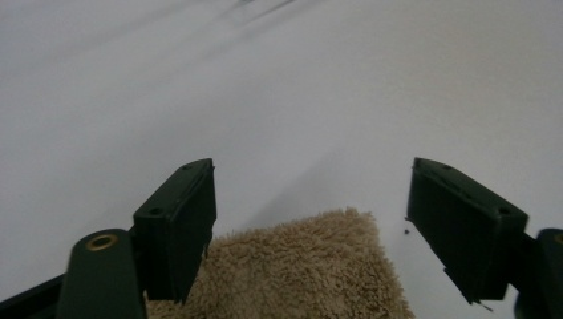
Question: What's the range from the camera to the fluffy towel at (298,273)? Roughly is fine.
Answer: 5 inches

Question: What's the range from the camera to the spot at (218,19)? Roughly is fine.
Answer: 9 inches

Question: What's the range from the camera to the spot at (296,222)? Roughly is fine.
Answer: 6 inches

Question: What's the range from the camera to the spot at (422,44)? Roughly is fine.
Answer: 9 inches

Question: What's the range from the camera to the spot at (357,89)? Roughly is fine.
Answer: 8 inches

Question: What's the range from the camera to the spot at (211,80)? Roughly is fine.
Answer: 7 inches

